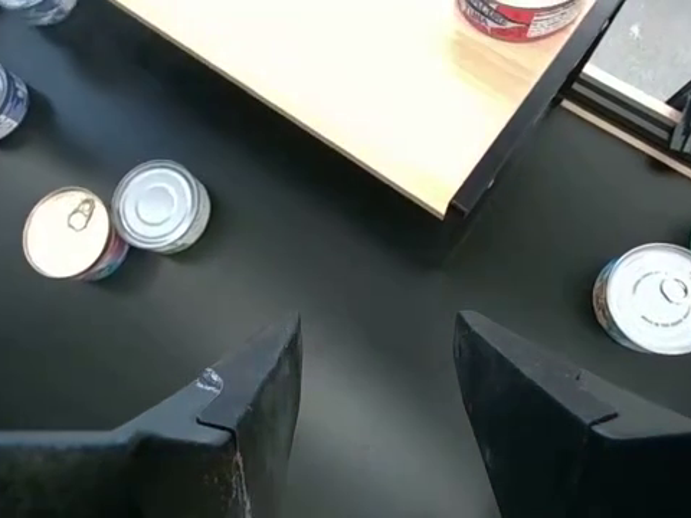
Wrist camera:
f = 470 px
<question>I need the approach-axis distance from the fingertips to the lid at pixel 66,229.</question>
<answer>Around 0.319 meters</answer>
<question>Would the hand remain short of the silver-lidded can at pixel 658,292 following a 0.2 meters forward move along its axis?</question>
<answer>Yes</answer>
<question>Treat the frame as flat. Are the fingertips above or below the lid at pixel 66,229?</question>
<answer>Below</answer>
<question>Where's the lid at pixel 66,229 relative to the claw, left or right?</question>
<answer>Left</answer>
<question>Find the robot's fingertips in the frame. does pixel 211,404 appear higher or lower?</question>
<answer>Lower</answer>
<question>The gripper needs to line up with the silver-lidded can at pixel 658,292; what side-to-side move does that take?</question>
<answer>Right by 0.235 meters</answer>
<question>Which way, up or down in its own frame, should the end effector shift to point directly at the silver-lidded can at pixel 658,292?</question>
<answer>Down</answer>
